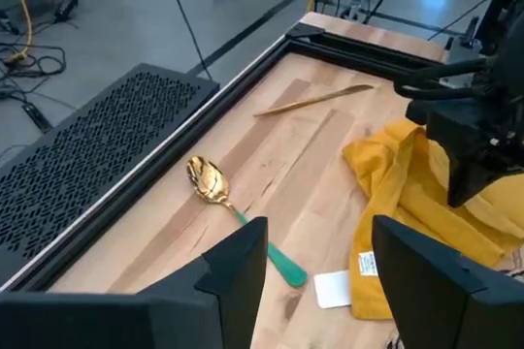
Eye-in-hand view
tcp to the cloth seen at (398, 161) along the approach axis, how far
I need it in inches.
Approximately 10.7 in.

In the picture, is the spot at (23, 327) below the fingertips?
Yes.

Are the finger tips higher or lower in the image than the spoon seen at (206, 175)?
In the image, the finger tips appear lower than the spoon seen at (206, 175).

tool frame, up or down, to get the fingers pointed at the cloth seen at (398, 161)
It's down in the gripper's frame.

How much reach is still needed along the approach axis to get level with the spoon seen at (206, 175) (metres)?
Close to 0.261 m.

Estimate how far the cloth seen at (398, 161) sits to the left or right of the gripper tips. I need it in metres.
That's 0.116 m to the right.

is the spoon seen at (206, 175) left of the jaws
Yes.

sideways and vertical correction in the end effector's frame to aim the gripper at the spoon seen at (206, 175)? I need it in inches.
Move the gripper 4.6 in to the left and 2.8 in down.

